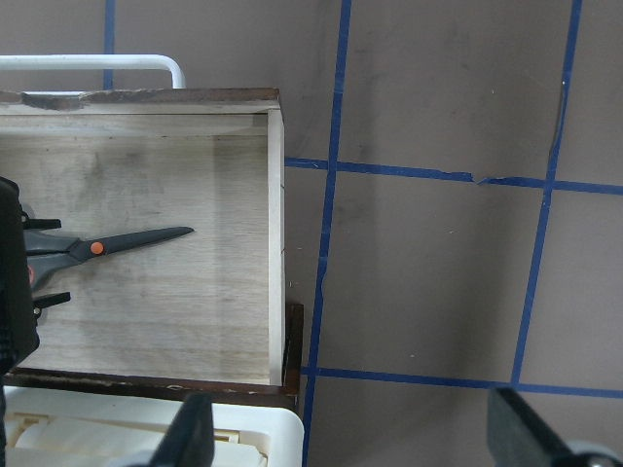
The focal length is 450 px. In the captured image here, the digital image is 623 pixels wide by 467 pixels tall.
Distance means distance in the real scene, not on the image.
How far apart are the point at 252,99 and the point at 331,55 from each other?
7.59 inches

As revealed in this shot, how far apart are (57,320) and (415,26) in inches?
17.23

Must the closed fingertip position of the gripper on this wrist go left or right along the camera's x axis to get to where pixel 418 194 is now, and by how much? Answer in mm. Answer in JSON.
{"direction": "right", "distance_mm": 99}

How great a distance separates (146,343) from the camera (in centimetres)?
37.9

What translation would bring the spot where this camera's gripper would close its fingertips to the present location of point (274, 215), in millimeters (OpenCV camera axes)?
(-44, -72, 181)

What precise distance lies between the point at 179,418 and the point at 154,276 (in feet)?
0.875

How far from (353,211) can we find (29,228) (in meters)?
0.300

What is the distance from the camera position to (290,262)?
19.72 inches

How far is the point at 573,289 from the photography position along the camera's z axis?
0.505 m

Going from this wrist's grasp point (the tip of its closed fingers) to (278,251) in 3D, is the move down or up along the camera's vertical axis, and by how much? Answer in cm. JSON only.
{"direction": "up", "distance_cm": 4.4}

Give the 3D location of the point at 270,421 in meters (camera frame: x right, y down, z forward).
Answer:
(-0.030, 0.123, 0.289)

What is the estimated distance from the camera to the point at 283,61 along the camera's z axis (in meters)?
0.468

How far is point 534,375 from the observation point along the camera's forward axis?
0.521 meters

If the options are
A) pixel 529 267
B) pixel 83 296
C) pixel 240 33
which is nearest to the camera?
pixel 83 296

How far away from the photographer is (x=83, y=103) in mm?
315

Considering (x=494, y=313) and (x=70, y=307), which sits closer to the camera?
(x=70, y=307)

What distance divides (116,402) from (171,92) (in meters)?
0.209

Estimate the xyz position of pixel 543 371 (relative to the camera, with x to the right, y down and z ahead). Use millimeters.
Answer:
(262, 163, 520)

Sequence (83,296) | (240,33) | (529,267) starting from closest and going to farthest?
1. (83,296)
2. (240,33)
3. (529,267)

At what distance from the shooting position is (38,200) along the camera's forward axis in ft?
1.224

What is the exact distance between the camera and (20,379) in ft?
0.995

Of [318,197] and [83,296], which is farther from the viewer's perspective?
[318,197]

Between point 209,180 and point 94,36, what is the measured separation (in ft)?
0.775

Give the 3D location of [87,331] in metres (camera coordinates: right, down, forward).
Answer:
(-0.195, 0.085, 0.381)

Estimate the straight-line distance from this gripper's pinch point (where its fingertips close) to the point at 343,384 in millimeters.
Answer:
382

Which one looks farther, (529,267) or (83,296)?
(529,267)

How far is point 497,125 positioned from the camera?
1.566 feet
